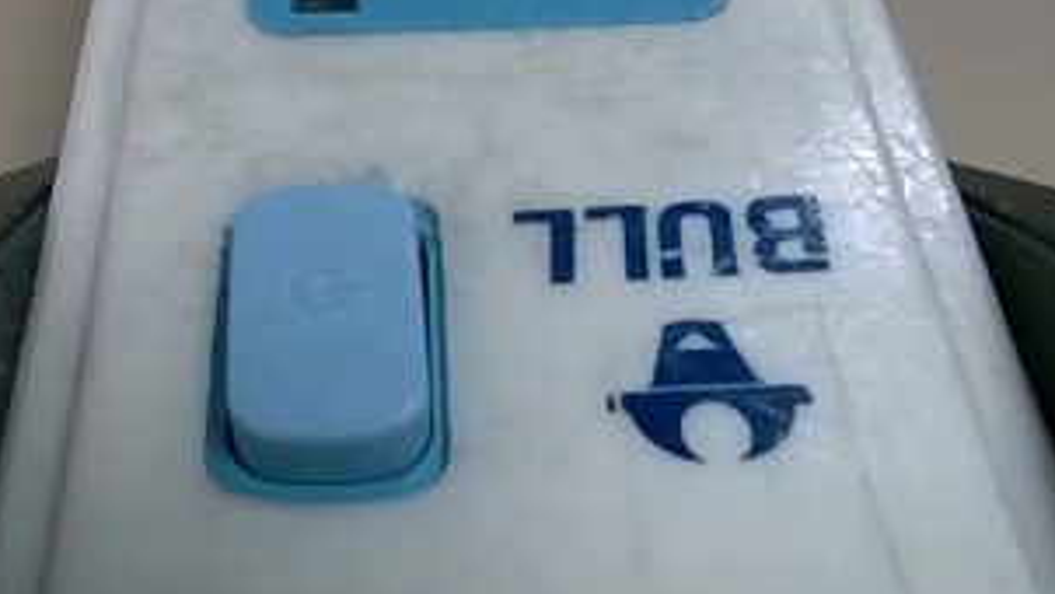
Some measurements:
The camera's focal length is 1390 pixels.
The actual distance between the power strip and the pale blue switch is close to 2.5 centimetres.
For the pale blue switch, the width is 1.0 centimetres.
